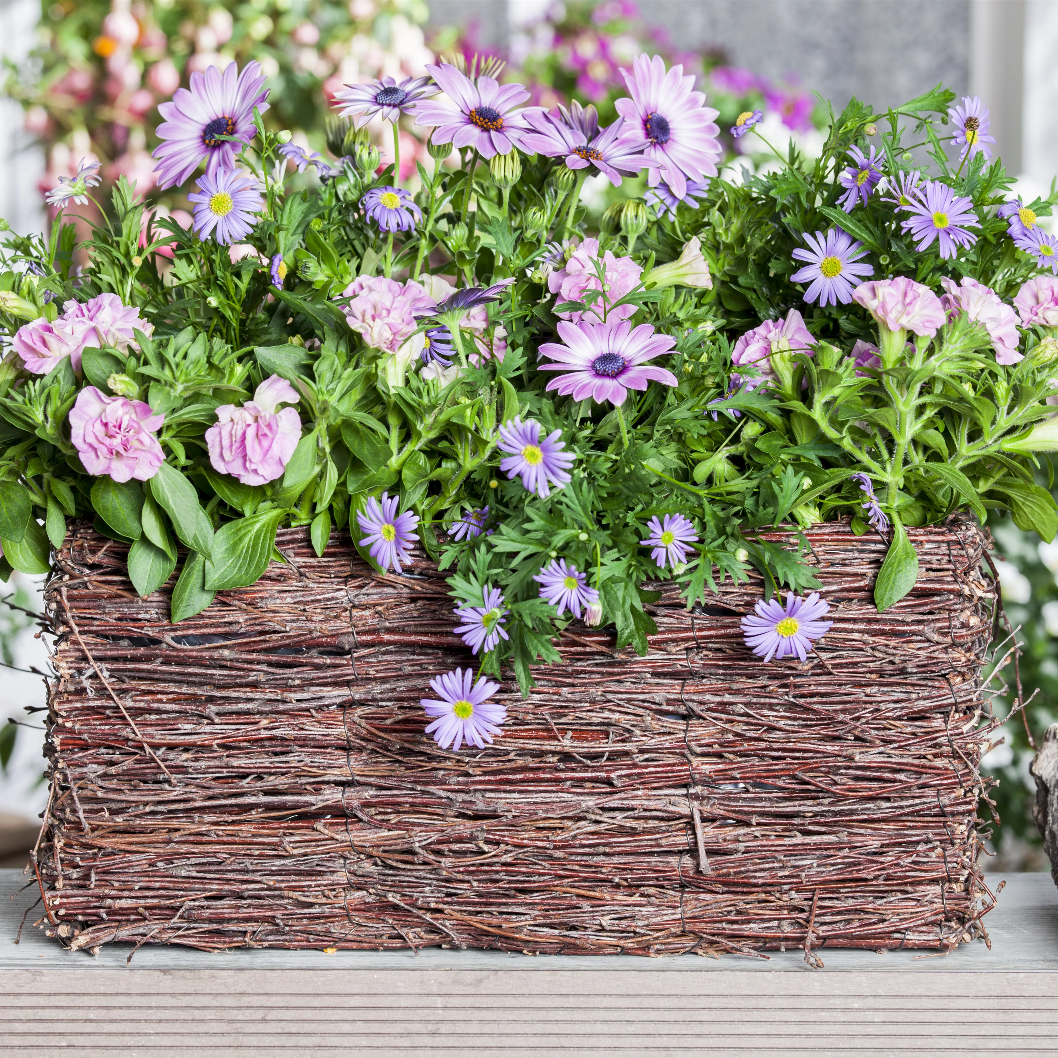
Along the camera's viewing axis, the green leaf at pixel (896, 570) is 26.0 inches out.
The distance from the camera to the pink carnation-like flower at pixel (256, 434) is 25.0 inches.
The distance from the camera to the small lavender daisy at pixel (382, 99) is 26.7 inches.
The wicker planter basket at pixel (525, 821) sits 26.3 inches from the camera.
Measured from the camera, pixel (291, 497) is 25.8 inches away.
